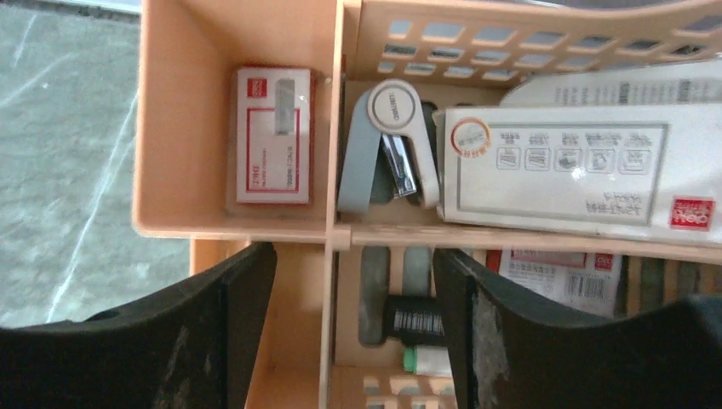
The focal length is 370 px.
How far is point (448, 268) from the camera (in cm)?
12.1
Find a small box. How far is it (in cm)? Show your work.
Position in the image: (274, 89)
Edges: (273, 202), (275, 67)
Size in pixels = √((275 - 273)² + (202 - 67)²) = 135 px
Actual size ≈ 6.8 cm
Depth = focal length · actual size / size in pixels = 370 · 6.8 / 135 = 18.6 cm
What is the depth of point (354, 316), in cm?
20.4
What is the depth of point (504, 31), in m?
0.137
